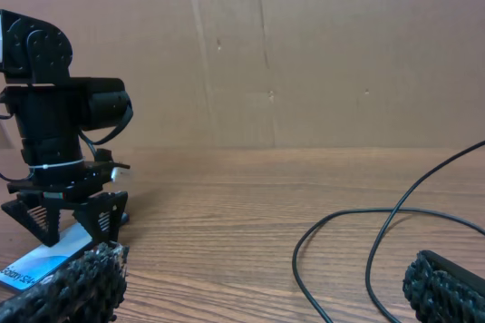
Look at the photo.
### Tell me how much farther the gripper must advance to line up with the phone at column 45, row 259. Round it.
22 centimeters

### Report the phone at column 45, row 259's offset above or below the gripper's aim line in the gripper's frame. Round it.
21 centimeters down

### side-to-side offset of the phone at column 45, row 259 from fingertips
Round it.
30 centimeters left

